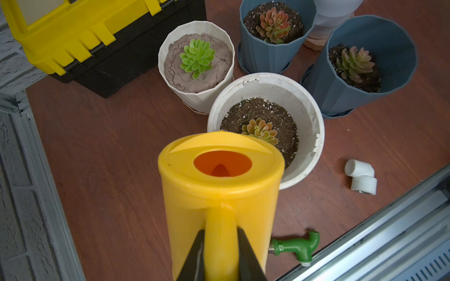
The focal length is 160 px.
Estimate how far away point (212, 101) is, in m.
0.307
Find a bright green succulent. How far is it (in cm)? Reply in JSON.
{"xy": [197, 57], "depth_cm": 27.8}
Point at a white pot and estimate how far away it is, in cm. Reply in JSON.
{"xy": [272, 87], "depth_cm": 26.1}
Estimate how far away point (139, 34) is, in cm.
32.3
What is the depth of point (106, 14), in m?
0.275
